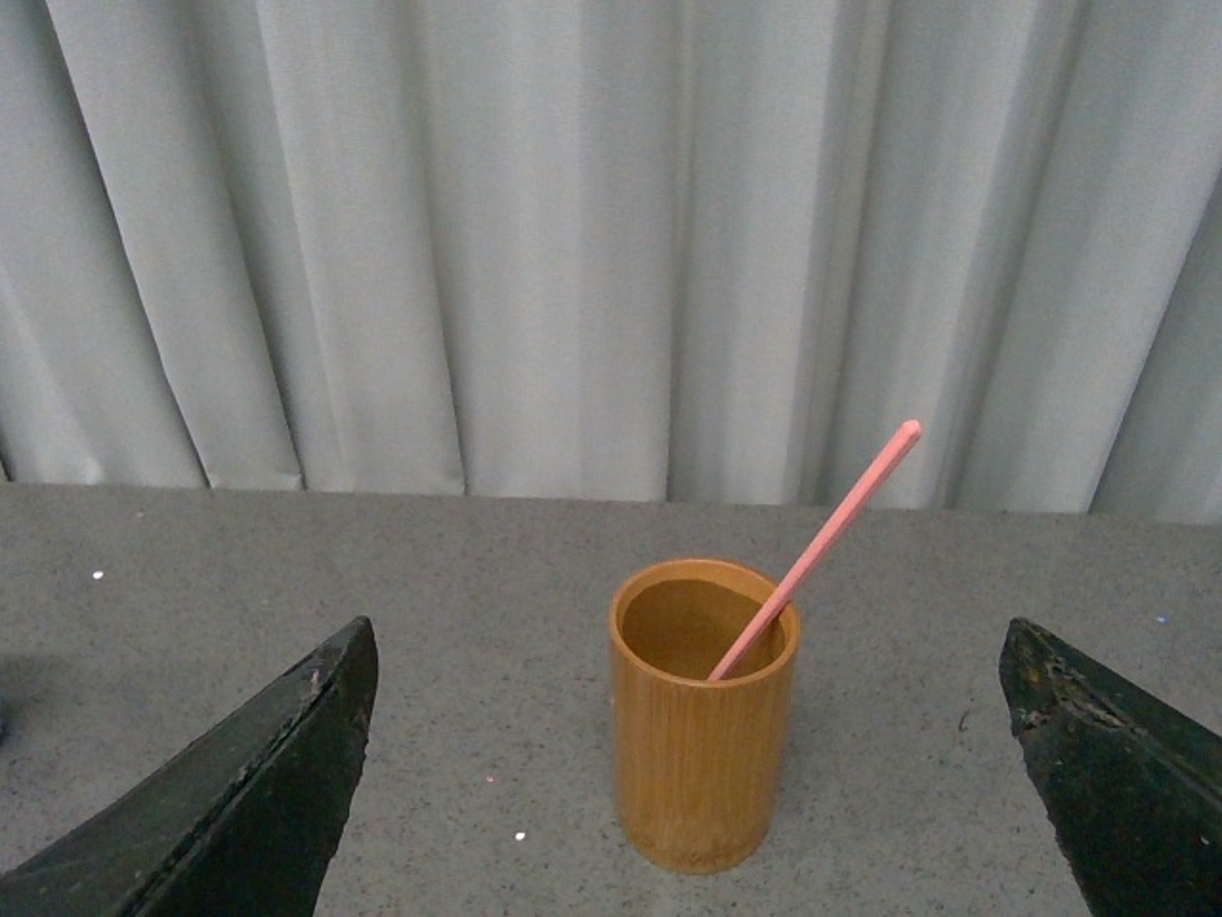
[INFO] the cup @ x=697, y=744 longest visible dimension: 149 millimeters
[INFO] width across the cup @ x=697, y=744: 74 millimeters
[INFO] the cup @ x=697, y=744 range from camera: 313 millimeters
